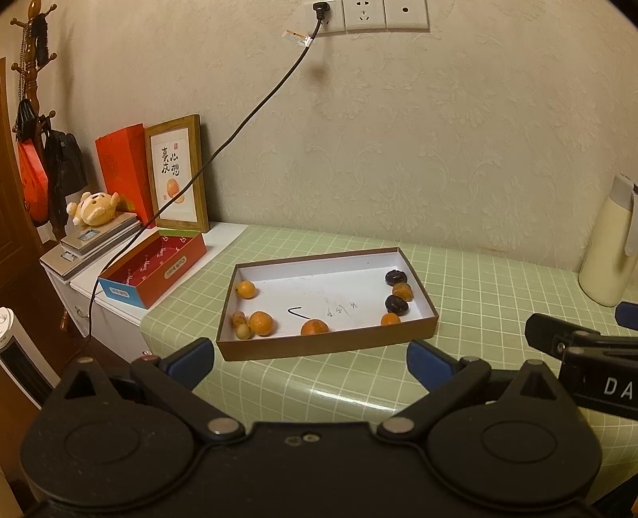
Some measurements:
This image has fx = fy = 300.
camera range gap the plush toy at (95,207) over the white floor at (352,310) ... 30.2 cm
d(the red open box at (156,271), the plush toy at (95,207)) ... 52.4 cm
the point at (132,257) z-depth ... 67.5 cm
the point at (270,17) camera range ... 50.5 cm
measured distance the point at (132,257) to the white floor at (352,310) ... 57.7 cm
